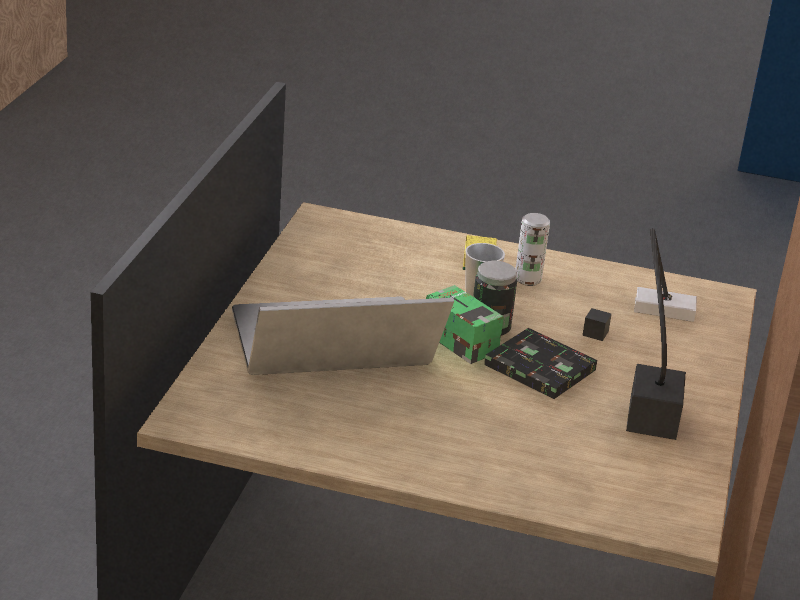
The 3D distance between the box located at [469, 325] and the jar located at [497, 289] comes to 0.1 m.
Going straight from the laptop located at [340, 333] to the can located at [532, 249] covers 0.5 m.
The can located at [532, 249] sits 3.0 m from the camera.
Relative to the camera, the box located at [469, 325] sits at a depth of 2.8 m.
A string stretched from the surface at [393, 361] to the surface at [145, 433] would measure 0.5 m.
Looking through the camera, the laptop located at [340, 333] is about 2.7 m away.
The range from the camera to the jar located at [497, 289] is 2.8 m.
